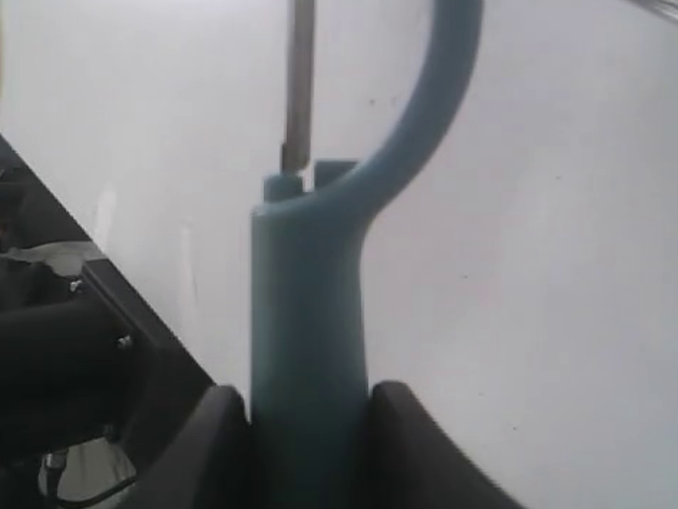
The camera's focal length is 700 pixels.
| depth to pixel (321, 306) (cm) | 10.5 |
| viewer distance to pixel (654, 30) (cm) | 20.3 |
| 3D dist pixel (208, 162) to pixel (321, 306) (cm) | 27.3 |
